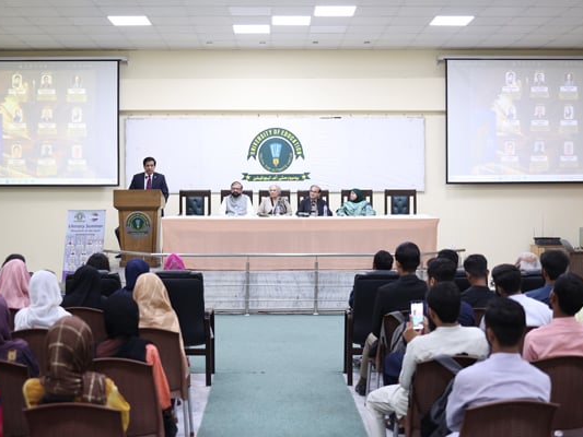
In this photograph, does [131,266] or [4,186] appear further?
[4,186]

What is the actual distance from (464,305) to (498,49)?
1009 cm

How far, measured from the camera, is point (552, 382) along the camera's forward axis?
10.1ft

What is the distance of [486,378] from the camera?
2517mm

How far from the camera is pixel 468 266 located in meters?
4.58

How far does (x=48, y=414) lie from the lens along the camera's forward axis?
2391 millimetres

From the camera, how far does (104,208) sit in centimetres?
1269

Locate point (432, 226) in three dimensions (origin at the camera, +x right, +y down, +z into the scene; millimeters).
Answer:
(1904, 111, 9472)

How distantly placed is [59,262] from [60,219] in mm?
799

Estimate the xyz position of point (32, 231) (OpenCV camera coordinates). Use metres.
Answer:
(-4.76, 0.23, 12.78)

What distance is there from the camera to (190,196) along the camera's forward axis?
11.3m

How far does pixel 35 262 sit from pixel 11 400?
1039 cm

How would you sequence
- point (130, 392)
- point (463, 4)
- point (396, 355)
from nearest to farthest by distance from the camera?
point (130, 392), point (396, 355), point (463, 4)

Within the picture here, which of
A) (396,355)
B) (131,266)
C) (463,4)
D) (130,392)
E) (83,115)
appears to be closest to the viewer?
(130,392)

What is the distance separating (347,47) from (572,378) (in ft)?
33.5

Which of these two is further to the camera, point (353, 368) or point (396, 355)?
point (353, 368)

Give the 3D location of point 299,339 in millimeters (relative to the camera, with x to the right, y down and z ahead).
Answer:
(76, 1206, 6986)

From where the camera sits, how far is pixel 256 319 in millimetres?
8019

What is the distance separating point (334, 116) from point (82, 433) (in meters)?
10.8

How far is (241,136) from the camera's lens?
1268 cm

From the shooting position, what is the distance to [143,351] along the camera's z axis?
10.7 feet

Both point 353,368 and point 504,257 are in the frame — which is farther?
point 504,257

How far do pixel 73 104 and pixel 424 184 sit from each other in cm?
650
